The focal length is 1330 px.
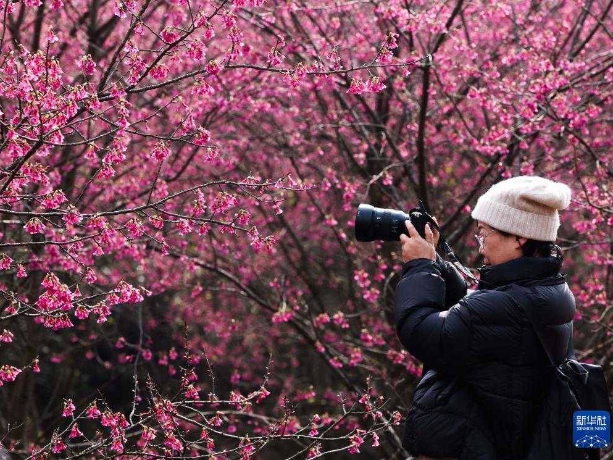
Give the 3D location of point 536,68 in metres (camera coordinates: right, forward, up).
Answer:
(1.74, 10.13, 1.23)

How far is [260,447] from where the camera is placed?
21.7ft

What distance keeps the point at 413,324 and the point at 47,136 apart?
165cm

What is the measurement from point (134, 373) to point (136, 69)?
2572 mm

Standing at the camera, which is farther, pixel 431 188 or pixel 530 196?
pixel 431 188

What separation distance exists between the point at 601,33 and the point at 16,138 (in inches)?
502

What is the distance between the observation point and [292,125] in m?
18.3

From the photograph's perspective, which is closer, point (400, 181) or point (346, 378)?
point (346, 378)

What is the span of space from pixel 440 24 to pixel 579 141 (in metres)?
1.49

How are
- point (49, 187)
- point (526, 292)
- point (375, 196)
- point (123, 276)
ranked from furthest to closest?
1. point (123, 276)
2. point (375, 196)
3. point (49, 187)
4. point (526, 292)

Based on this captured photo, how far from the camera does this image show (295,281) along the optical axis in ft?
70.3

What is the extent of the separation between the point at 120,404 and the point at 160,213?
1507 cm

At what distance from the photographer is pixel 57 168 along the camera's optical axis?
39.0ft

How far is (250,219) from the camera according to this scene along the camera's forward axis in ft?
65.3

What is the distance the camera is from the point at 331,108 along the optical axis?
51.0ft

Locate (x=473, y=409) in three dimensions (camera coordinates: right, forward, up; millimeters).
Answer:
(546, 4351, -586)

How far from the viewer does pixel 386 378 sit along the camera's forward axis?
40.9ft

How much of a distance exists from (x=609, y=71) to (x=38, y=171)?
5.79 meters

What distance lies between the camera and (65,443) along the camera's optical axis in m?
6.23

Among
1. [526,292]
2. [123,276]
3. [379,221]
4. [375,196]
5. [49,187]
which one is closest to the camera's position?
[526,292]

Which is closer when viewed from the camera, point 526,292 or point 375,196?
point 526,292

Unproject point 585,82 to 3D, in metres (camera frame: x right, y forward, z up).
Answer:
(2.50, 11.94, 1.32)

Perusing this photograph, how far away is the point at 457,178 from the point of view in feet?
62.0
